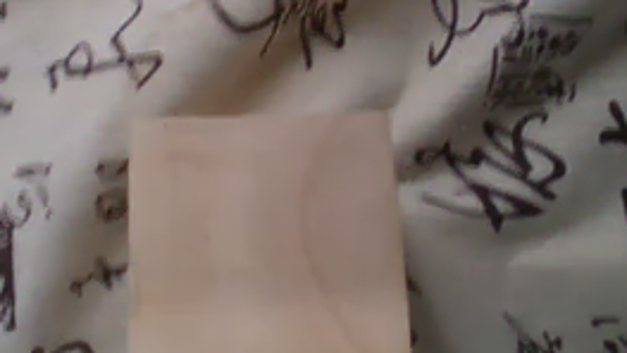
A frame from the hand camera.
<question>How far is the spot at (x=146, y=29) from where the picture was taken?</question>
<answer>About 0.30 metres.</answer>
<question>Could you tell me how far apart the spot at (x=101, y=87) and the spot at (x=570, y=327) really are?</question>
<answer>About 0.15 metres.</answer>
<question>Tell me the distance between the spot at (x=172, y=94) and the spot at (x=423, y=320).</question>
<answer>About 0.09 metres.</answer>
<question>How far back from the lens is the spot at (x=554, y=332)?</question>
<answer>About 0.31 metres.</answer>
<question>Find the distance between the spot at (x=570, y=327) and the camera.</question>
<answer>About 0.31 metres.</answer>
